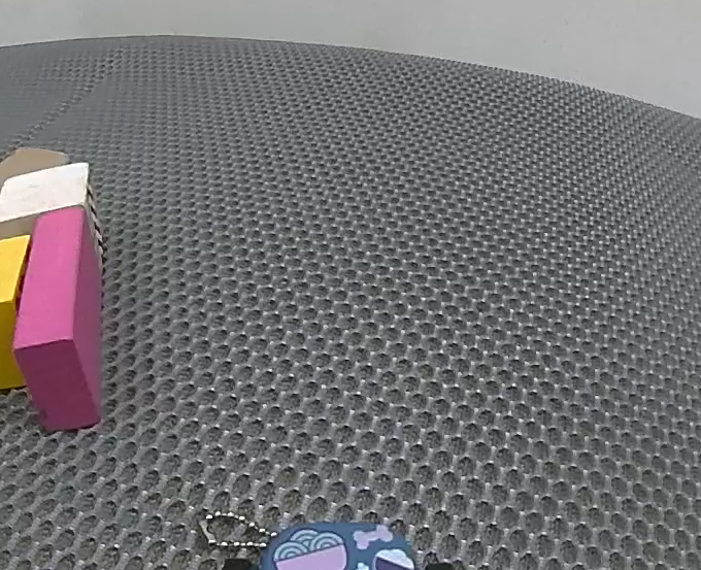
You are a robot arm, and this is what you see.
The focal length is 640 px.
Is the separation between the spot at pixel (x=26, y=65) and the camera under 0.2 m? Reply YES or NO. NO
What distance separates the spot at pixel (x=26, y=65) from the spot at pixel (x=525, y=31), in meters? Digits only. 0.311
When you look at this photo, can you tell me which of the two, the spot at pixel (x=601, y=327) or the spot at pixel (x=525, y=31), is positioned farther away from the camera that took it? spot at pixel (x=525, y=31)
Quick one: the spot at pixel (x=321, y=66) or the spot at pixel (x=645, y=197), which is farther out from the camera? spot at pixel (x=321, y=66)
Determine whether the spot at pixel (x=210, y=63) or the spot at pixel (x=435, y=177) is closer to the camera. spot at pixel (x=435, y=177)
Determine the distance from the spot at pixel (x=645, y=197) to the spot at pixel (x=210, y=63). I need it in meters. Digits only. 0.240
